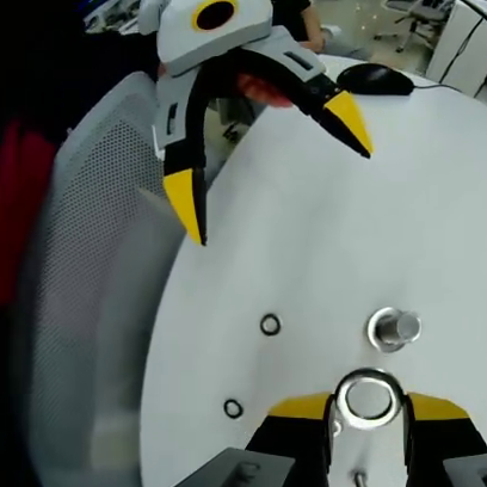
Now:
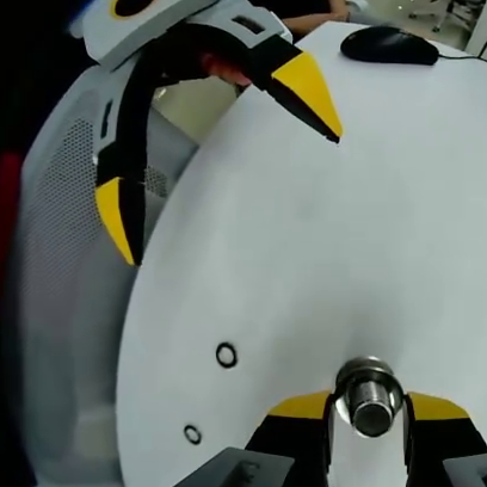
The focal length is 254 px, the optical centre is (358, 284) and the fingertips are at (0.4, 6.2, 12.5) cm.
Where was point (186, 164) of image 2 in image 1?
[219, 170]
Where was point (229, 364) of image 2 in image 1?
[272, 332]
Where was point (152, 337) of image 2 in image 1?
[192, 319]
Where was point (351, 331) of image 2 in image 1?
[365, 318]
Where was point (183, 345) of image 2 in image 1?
[226, 322]
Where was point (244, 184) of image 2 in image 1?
[275, 188]
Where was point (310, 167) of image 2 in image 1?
[330, 177]
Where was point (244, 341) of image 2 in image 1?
[284, 312]
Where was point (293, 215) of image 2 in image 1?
[318, 214]
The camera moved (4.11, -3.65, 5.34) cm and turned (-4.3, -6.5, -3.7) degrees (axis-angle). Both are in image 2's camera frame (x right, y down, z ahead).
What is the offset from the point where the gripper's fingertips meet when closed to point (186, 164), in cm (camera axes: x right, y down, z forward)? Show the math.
Match in image 1: (219, 170)
Lens distortion: too large to triangulate
Depth by eye ≈ 17.8 cm
Right of the camera ≈ -16.1 cm
Down from the camera ≈ -11.3 cm
Offset = (right, down, depth) - fingertips = (-16.1, -11.3, 17.8) - (0.4, 6.2, 12.5) = (-16.5, -17.5, 5.3) cm
Is that point where the fingertips would close? no
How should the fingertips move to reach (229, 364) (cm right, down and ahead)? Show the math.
Match in image 1: (272, 332)
Lens distortion: too large to triangulate
Depth by eye ≈ 15.6 cm
Right of the camera ≈ -9.1 cm
Down from the camera ≈ 5.6 cm
Offset = (right, down, depth) - fingertips = (-9.1, 5.6, 15.6) - (0.4, 6.2, 12.5) = (-9.5, -0.6, 3.1) cm
Is that point where the fingertips would close? no
